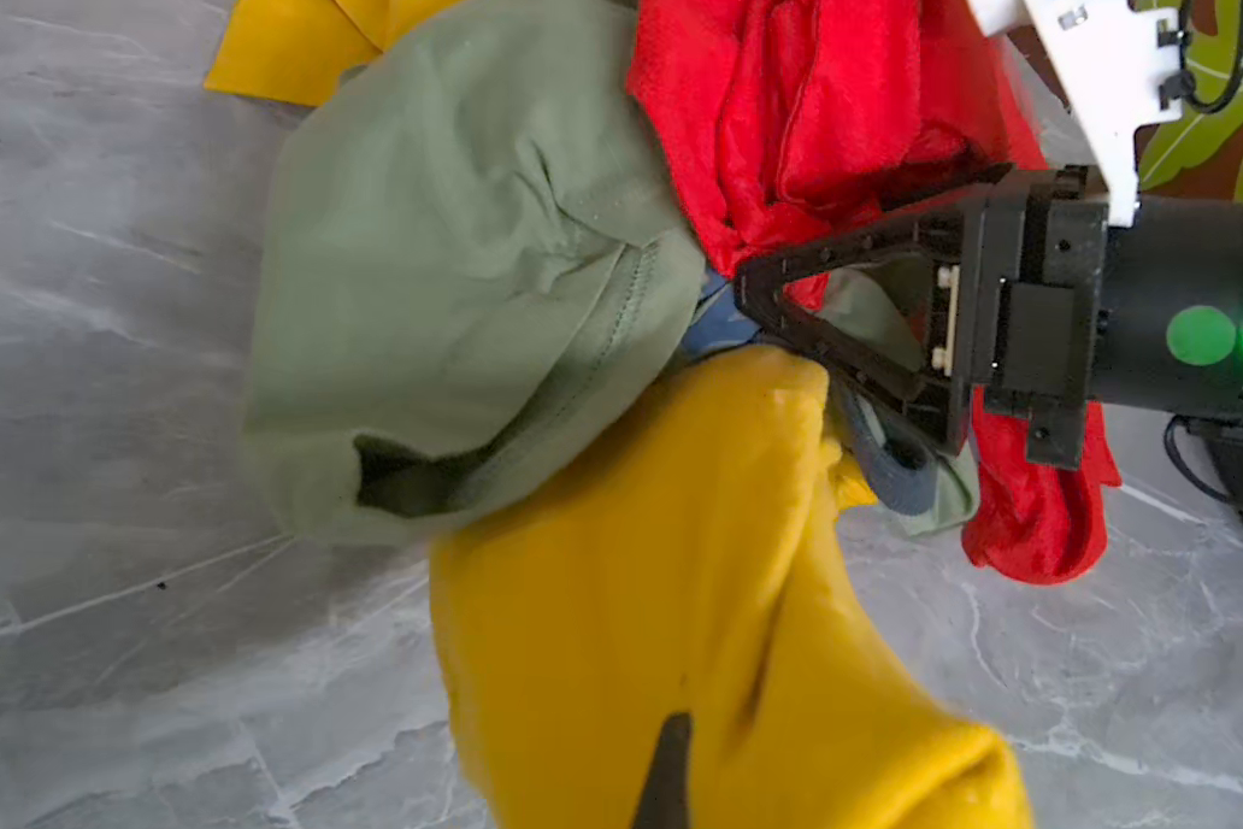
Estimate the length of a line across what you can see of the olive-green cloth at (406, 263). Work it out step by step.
Real size ≈ 12.4 cm
Opposite edges: (260, 296), (676, 203)
Size in pixels = √((676 - 260)² + (296 - 203)²) = 426 px
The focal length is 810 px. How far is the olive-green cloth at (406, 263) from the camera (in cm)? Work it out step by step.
Depth = focal length × real size / size in pixels = 810 × 12.4 / 426 = 23.6 cm
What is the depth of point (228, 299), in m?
0.309
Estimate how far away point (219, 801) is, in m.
0.238
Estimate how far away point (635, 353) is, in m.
0.227
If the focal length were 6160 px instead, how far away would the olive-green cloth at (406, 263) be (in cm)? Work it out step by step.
Depth = focal length × real size / size in pixels = 6160 × 12.4 / 426 = 179.3 cm
